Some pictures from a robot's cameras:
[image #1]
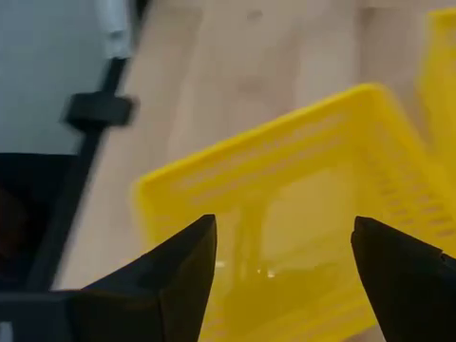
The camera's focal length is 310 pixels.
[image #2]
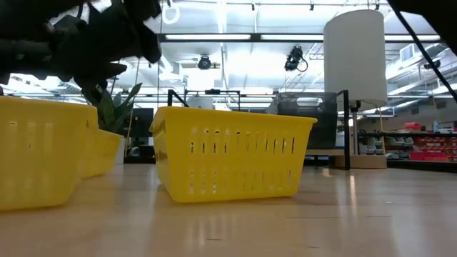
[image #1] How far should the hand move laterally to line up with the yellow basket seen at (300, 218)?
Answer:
Right: 0.7 inches.
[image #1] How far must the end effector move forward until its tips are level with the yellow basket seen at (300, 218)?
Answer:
Approx. 3.5 inches.
